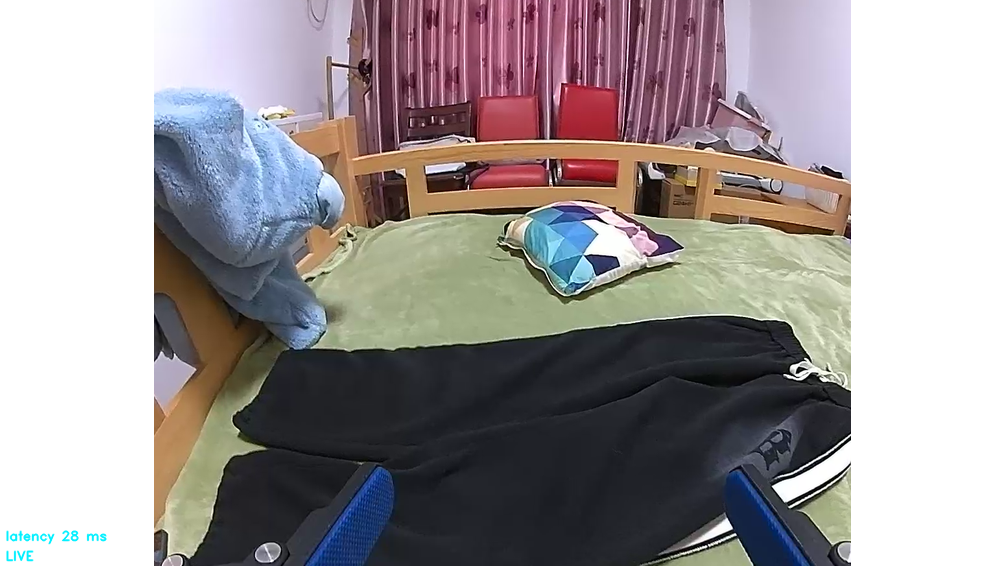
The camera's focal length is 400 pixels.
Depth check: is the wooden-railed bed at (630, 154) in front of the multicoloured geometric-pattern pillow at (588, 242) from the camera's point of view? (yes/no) No
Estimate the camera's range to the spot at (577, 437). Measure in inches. About 16.3 in
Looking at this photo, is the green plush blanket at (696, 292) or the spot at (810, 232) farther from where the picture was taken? The spot at (810, 232)
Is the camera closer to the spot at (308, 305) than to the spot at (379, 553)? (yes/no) No
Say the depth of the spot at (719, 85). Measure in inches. About 85.9 in
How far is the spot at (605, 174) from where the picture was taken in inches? About 77.3 in
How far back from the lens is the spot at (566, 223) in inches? About 35.3 in
